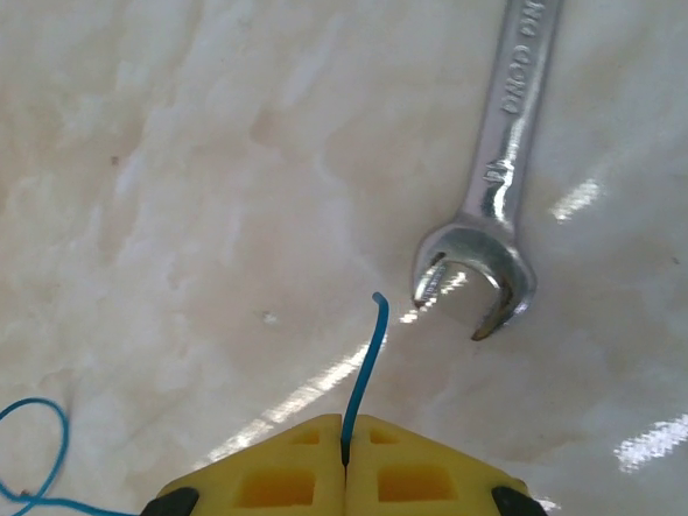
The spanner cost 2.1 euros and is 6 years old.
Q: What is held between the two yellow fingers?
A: A thin blue wire
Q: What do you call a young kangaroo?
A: A joey
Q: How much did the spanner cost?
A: The spanner cost 2.1 euros.
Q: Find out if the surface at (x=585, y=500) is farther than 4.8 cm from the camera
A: yes
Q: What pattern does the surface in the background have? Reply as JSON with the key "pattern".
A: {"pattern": "marbled"}
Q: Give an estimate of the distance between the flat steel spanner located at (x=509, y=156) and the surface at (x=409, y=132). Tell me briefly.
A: Just about 2.7 cm.
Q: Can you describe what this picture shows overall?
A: A shiny metal spanner lies on a pale, glossy surface with bright reflections. At the bottom, two yellow gripper fingers are closed around a thin blue wire, and more blue wire loops at the lower left.
